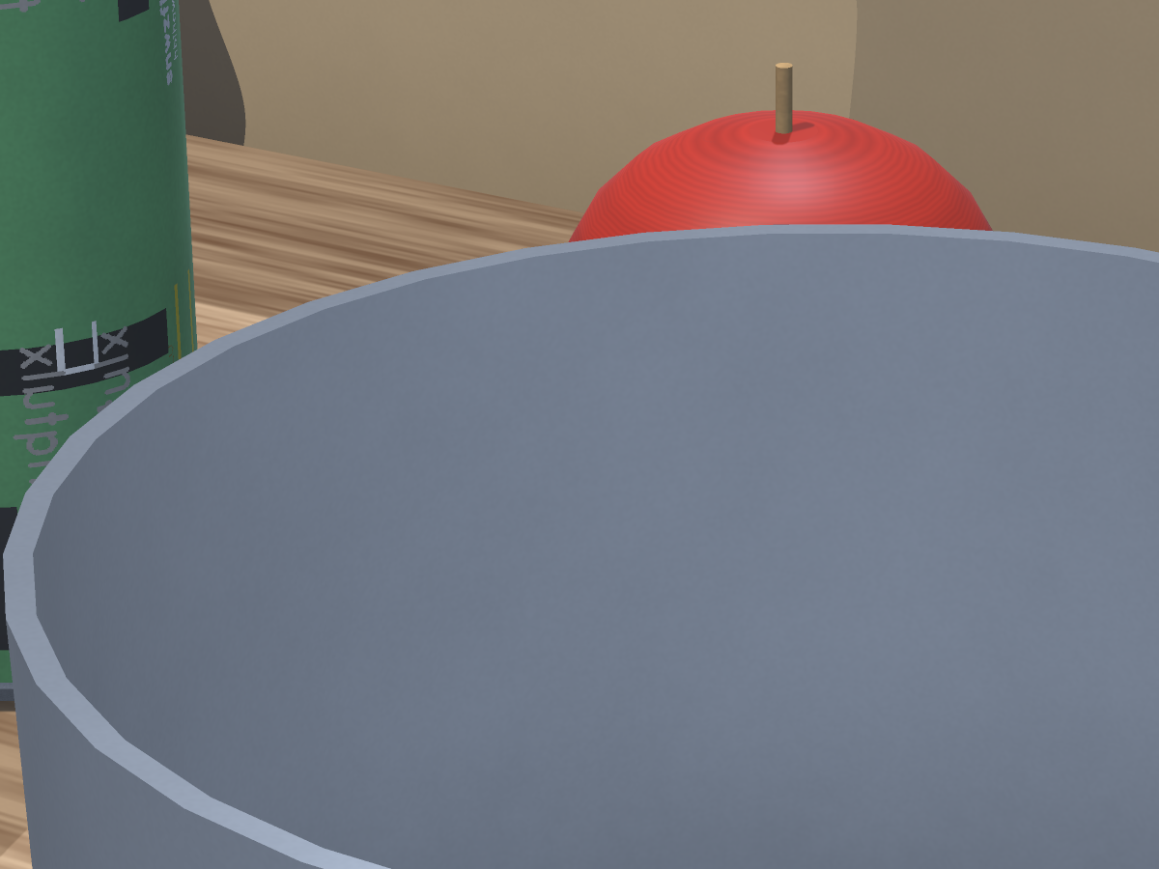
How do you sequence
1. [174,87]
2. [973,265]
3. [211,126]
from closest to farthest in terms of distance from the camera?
[973,265]
[174,87]
[211,126]

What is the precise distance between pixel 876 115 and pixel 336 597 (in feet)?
0.87

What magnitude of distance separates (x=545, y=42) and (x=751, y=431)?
0.27 m

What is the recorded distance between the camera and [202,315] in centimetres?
74.5

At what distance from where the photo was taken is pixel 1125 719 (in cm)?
52.5

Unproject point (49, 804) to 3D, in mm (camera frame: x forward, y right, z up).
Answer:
(412, -51, -35)

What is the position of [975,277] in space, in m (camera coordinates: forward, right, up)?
(0.512, 0.047, 0.019)

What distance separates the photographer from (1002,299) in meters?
0.51

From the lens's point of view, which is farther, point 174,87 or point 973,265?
point 174,87

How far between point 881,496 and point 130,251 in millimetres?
123

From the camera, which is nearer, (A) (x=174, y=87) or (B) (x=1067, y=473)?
(B) (x=1067, y=473)

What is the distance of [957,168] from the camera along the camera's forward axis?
29.29 inches

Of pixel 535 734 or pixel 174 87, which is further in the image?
pixel 174 87

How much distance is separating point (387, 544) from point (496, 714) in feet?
0.10

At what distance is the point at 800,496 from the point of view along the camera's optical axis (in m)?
0.53

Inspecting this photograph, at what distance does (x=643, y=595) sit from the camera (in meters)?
0.53

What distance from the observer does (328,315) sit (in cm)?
49.3

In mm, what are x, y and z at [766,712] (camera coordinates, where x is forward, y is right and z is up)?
(536, 23, -35)

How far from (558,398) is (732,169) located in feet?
0.39

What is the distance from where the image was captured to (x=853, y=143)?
2.079 ft

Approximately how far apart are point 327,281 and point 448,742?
24.6 cm

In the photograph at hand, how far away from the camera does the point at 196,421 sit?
479 mm

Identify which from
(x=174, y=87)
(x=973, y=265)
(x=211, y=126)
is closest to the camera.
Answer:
(x=973, y=265)
